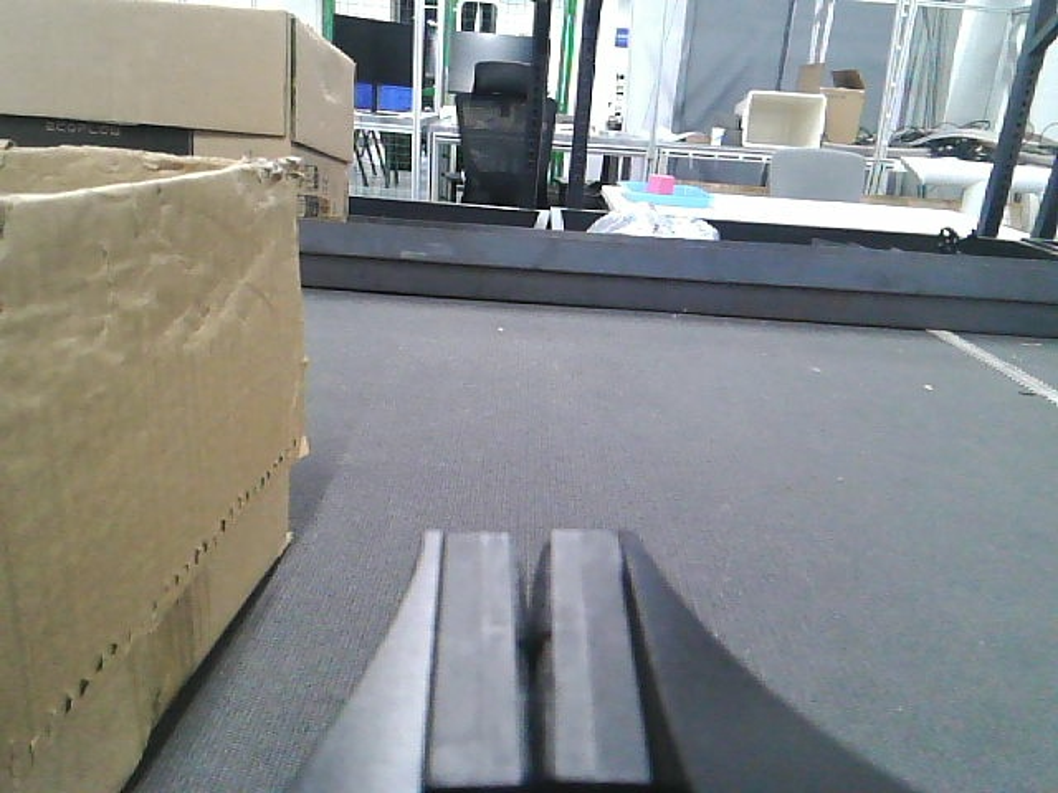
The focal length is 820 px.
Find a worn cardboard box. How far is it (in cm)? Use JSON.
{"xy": [141, 430], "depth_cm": 26.0}
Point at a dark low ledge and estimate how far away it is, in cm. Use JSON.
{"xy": [662, 273], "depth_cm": 96.6}
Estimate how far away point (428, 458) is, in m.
0.547
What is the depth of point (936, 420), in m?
0.681
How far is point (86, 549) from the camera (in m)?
0.233
